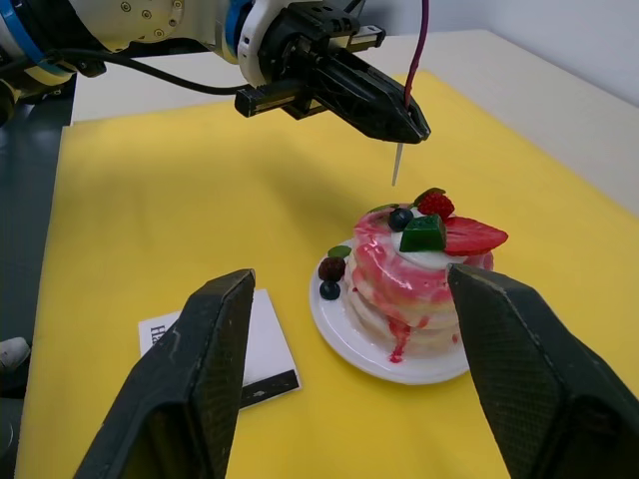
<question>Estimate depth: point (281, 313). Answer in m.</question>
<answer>0.266</answer>
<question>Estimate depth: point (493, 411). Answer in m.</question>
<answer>0.078</answer>
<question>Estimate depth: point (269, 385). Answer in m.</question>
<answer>0.227</answer>
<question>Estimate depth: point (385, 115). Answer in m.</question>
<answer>0.210</answer>
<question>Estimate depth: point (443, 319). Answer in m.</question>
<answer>0.218</answer>
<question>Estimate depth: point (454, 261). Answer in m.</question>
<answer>0.215</answer>
